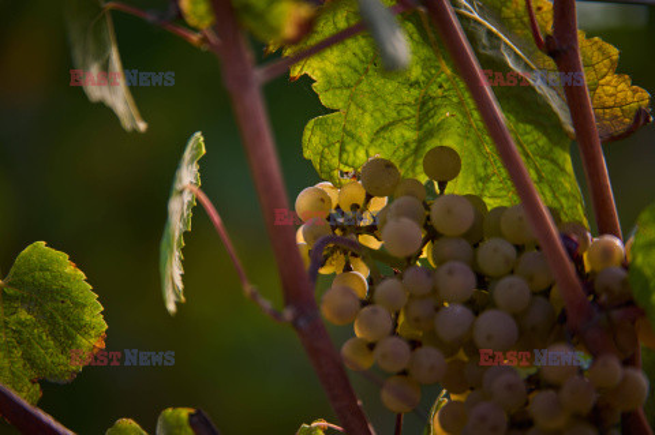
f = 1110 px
**If you measured the grape stem seen at (236, 261) with a tape, what would you get along its longest side, in inches? No need to be exact.**
2 in

**In this picture, how far from the camera is the green grape seen at (496, 330), in inches? No need to be exact.**
14 in

**Please report the distance between the lens and the vine leaf seen at (179, 222). Answer in inches. No need to be exact.**
15 in

**Please report the distance between the lens and the grape stem seen at (236, 261). Answer in inches. No need to be exact.**
14 in

